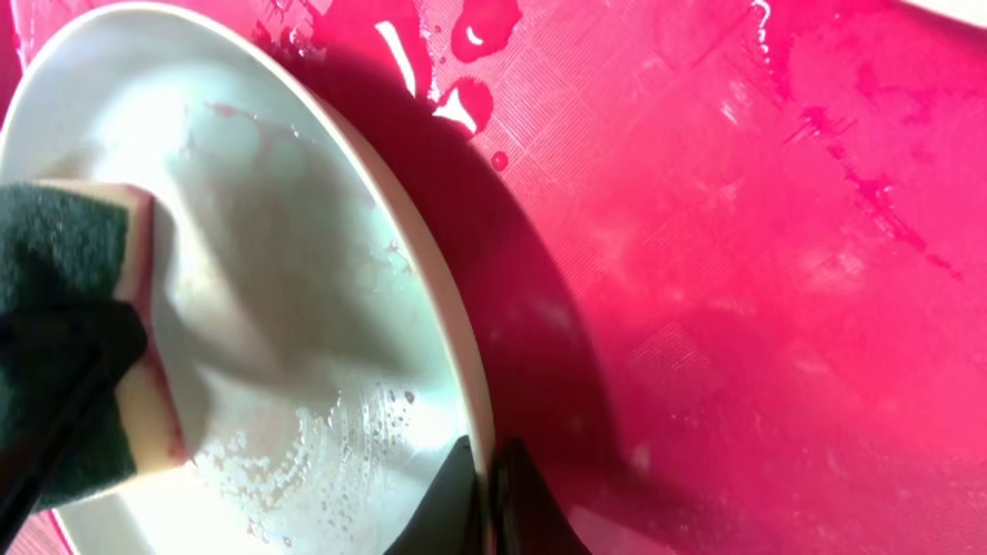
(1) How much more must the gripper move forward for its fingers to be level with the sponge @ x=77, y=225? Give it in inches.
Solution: about 2.1 inches
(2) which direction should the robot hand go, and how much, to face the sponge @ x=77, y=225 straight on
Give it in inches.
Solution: left 4.3 inches; up 1.1 inches
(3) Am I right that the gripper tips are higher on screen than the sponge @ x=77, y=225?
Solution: no
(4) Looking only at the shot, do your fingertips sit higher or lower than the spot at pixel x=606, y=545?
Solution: higher
